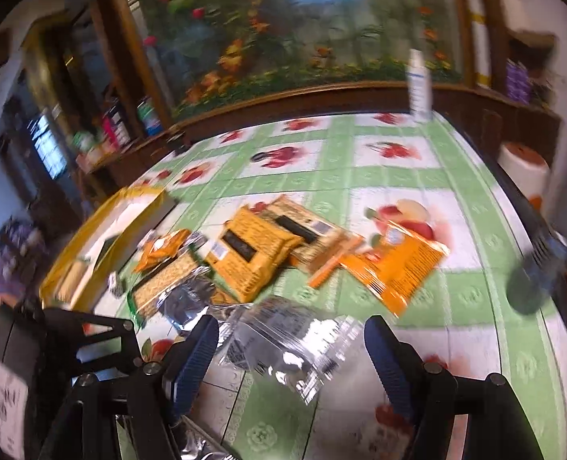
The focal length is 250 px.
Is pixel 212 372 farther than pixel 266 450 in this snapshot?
Yes

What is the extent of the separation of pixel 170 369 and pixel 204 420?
0.12 metres

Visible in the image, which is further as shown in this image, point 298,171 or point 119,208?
point 119,208

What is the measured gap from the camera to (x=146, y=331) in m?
0.22

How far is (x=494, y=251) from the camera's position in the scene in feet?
0.61

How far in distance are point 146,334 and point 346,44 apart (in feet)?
4.58

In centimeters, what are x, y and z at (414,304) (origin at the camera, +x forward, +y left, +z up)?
(17.5, -10.6, -5.9)

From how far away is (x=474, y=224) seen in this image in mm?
218

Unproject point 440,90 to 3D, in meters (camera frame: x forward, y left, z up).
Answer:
(0.910, -0.768, 0.725)

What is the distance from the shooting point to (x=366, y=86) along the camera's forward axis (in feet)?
3.37

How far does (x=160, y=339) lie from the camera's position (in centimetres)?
20.9

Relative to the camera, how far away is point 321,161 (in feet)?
1.32

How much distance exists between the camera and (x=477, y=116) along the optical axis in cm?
89.8

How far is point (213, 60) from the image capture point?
1.12 meters

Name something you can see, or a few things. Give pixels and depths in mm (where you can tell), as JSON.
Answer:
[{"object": "dark metal cylinder", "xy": [541, 274]}, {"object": "orange snack packet", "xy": [251, 254], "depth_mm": 227}, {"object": "cracker pack", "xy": [167, 286], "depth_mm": 238}, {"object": "white spray bottle", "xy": [419, 85], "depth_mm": 408}, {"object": "orange bag", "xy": [400, 266], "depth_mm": 188}, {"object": "clear plastic snack bag", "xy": [284, 342]}]

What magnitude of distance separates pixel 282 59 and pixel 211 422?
1.44 metres

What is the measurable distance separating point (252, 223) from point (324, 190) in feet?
0.41

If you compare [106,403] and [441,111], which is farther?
[441,111]
